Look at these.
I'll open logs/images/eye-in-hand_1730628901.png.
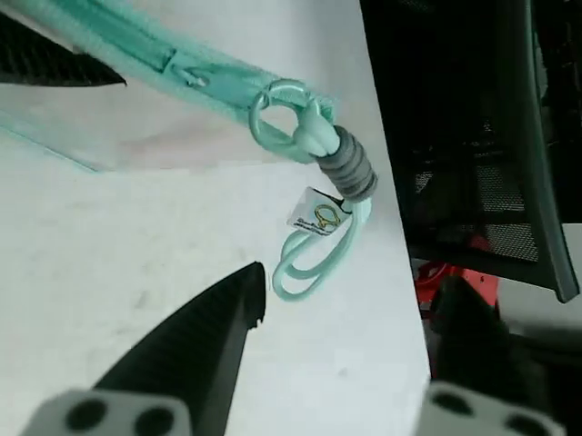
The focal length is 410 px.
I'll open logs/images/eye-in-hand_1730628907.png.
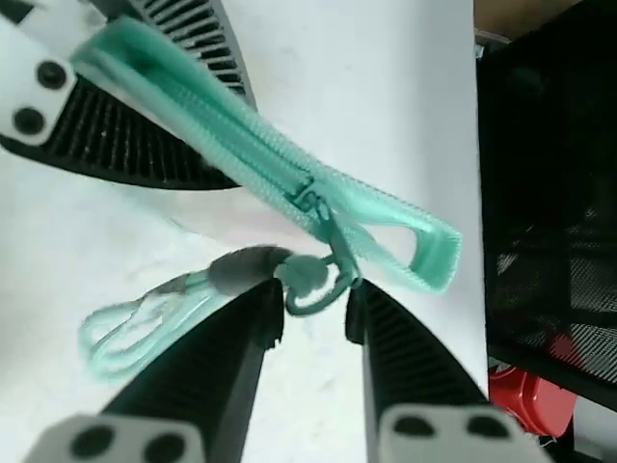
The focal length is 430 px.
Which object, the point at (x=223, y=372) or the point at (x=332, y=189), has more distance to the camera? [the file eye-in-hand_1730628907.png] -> point at (x=332, y=189)
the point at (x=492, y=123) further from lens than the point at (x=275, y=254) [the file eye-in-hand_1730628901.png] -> yes
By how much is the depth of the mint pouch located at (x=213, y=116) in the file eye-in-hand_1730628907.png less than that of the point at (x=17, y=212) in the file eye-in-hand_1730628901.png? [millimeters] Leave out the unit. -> 156
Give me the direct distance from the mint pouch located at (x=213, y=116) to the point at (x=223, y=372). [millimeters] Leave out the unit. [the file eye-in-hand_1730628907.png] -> 87
